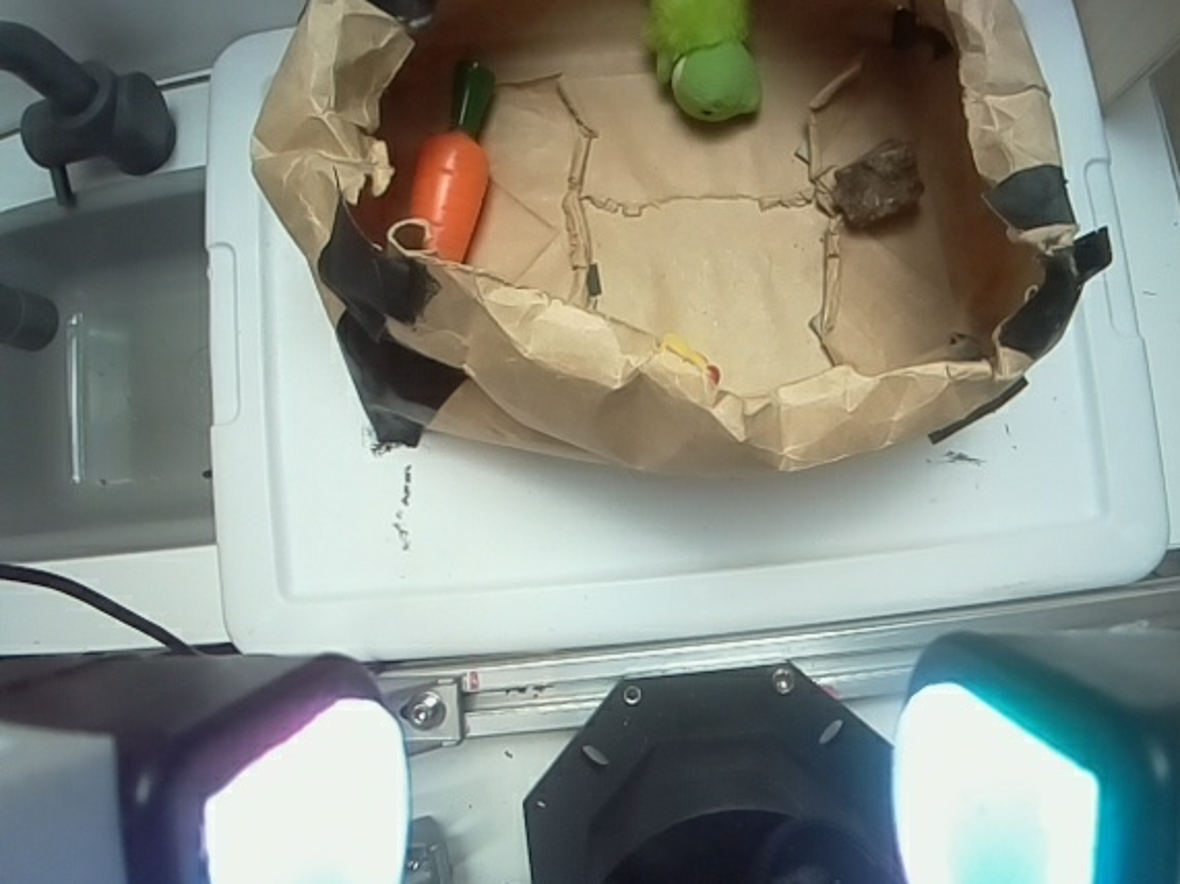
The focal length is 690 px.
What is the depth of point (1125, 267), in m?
0.297
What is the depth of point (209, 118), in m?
0.314
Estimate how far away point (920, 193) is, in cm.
28.1
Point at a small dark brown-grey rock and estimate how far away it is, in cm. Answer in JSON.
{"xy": [881, 184], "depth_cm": 27.6}
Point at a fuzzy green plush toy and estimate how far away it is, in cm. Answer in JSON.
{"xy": [703, 44], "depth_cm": 27.2}
